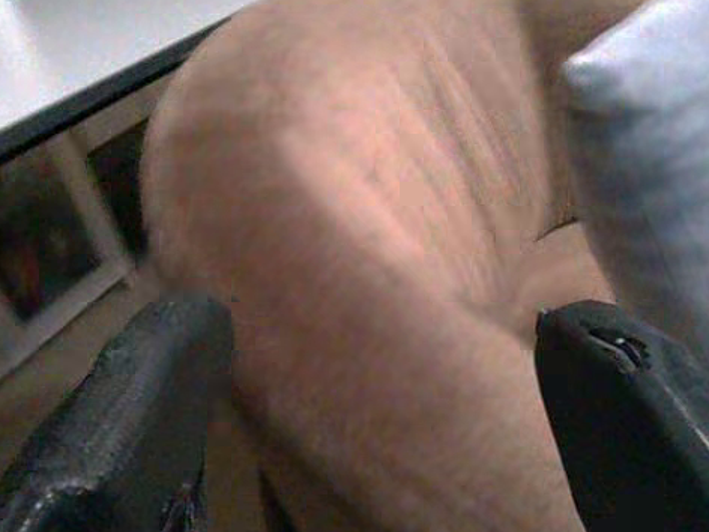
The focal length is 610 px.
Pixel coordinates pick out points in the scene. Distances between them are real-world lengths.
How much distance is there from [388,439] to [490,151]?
0.483 m

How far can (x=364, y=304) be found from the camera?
0.312m

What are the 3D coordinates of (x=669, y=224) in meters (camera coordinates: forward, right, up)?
(0.282, 0.141, 0.018)

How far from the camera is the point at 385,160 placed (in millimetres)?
514

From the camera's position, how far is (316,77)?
50.5 cm

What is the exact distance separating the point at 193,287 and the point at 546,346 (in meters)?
0.275

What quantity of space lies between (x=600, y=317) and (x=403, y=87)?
1.772ft

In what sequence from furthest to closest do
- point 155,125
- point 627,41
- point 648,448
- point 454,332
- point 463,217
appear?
point 463,217 → point 155,125 → point 454,332 → point 627,41 → point 648,448

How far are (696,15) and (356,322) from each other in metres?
0.203

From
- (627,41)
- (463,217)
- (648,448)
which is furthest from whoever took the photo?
(463,217)

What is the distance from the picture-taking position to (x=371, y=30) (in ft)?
1.970

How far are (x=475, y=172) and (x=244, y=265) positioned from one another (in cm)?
38.9

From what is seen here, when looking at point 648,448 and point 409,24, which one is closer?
point 648,448

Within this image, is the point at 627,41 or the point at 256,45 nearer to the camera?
the point at 627,41

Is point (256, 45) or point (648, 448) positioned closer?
point (648, 448)

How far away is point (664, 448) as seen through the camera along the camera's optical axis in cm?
6.7

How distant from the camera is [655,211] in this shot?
0.274 m

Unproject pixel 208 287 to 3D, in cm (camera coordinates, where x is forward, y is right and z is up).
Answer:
(33.8, -8.1, -1.2)

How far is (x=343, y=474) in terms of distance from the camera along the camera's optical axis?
0.287 m

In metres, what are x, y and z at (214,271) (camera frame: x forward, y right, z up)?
(0.341, -0.078, -0.003)

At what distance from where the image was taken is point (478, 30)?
0.713 m

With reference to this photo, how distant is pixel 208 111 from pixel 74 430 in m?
0.403

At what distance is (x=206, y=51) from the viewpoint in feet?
1.689
